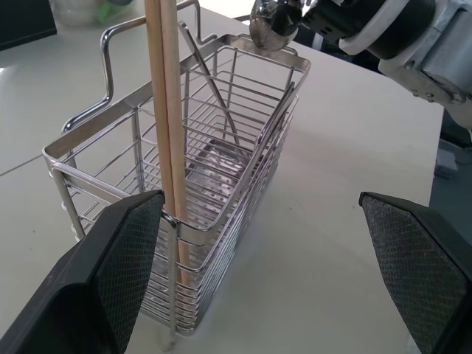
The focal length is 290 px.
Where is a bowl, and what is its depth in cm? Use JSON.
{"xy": [269, 24], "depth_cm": 19.9}
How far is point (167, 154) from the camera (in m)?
0.148
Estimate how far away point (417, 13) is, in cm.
17.8
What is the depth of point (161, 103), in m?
0.144
